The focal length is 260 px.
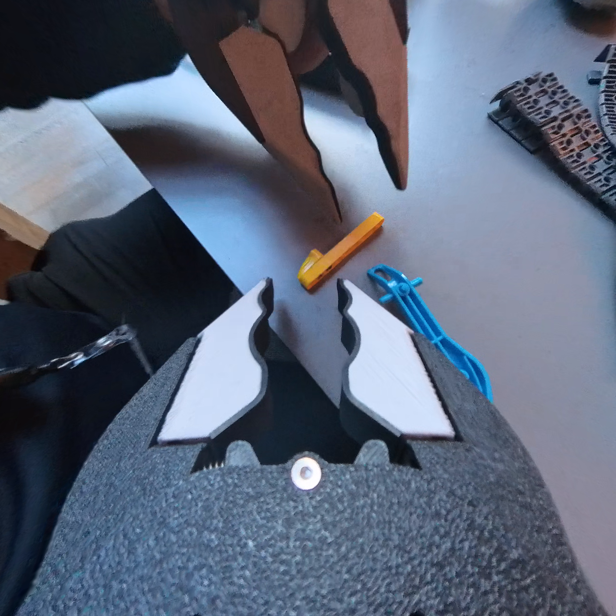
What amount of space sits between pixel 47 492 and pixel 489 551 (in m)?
0.20

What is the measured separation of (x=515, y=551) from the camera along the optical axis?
0.139 feet

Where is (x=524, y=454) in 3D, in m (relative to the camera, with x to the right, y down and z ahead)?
(0.051, 0.034, 0.060)

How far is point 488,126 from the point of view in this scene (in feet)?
0.66

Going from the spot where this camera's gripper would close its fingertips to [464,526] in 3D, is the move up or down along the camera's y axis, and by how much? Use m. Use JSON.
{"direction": "down", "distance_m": 0.052}

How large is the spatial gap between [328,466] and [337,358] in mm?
99

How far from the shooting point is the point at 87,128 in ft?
4.07

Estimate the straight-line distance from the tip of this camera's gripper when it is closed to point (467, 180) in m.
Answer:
0.14

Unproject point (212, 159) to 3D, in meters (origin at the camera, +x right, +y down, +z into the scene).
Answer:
(-0.077, -0.120, 0.209)

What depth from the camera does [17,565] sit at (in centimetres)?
11.8

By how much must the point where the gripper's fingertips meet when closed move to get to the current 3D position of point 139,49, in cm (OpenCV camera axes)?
(-11.8, -16.7, 2.8)

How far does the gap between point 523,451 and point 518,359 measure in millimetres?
107

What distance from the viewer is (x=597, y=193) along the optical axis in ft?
0.55

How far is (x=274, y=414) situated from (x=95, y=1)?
27.2 cm

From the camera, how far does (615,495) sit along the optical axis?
0.12 metres

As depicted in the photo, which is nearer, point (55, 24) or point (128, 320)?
point (55, 24)

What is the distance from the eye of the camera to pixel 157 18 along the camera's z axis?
17.1 cm

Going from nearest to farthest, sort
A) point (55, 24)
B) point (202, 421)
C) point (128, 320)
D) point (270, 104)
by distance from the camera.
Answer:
point (202, 421) < point (270, 104) < point (55, 24) < point (128, 320)

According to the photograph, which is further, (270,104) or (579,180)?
(579,180)

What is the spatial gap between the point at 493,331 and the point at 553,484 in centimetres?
7.7

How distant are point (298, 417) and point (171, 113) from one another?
0.28 meters

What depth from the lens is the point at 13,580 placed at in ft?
0.38

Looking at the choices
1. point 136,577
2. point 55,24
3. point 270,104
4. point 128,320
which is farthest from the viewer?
point 128,320

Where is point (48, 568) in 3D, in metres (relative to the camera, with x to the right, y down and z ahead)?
(-0.043, 0.043, 0.043)

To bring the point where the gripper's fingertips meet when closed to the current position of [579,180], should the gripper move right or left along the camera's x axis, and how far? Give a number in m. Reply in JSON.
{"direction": "right", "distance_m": 0.182}

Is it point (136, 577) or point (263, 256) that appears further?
point (263, 256)

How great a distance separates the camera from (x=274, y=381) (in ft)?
0.58
